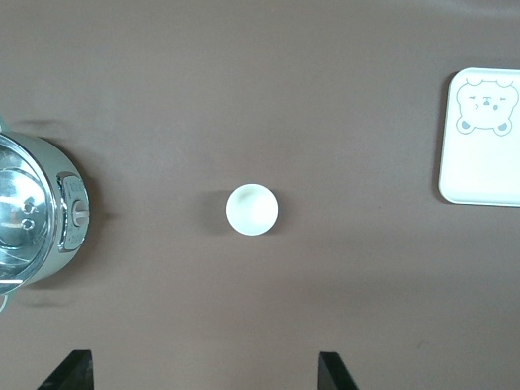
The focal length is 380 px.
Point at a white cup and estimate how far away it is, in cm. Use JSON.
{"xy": [251, 206], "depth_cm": 59.5}
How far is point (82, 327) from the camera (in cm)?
68.8
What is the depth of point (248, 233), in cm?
58.3
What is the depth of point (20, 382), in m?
0.701
